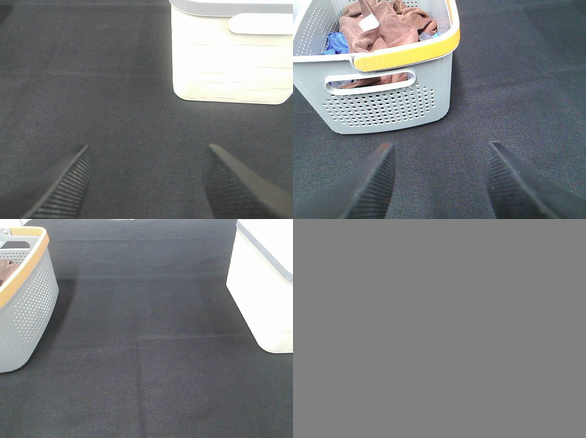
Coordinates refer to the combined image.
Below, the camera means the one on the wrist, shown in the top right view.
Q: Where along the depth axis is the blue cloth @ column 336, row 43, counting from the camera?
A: 0.477 m
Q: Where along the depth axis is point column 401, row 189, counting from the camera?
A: 0.354 m
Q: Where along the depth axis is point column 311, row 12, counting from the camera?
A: 0.444 m
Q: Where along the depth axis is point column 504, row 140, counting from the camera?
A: 0.402 m
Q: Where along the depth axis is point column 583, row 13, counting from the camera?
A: 0.654 m
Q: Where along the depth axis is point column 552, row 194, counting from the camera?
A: 0.072 m
